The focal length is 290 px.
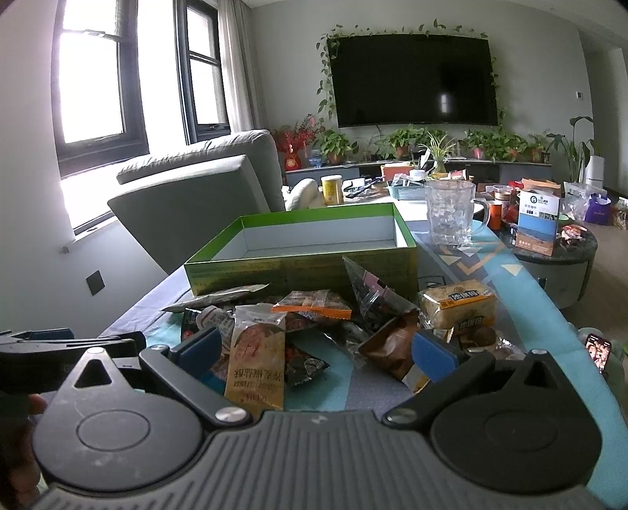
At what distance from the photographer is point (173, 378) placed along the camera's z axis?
70 millimetres

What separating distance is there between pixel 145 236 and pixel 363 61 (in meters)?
2.465

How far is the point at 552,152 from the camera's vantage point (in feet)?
7.062

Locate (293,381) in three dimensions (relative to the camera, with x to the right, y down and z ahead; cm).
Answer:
(-1.9, 10.0, 22.7)

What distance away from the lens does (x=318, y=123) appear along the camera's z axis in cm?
261.8

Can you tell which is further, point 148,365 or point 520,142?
point 520,142

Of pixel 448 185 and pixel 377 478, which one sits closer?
pixel 377 478

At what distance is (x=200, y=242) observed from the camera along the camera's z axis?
3.145 feet

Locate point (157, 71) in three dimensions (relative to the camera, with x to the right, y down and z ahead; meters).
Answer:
(-1.119, -1.329, 1.508)

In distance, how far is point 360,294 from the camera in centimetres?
26.6

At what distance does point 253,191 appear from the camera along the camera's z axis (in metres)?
0.794

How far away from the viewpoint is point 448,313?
0.245 m

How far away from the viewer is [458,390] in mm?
65

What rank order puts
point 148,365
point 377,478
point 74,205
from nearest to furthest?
1. point 377,478
2. point 148,365
3. point 74,205

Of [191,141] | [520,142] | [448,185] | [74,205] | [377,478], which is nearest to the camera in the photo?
[377,478]

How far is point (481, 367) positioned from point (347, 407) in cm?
15.8

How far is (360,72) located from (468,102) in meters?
1.085

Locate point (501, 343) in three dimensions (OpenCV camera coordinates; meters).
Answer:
(0.171, 0.077, 0.225)

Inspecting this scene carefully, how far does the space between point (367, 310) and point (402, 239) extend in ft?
0.577

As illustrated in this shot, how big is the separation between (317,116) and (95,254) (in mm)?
2313

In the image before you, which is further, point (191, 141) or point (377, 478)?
point (191, 141)

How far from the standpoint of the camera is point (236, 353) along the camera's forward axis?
23.7 cm

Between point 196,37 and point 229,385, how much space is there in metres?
2.814
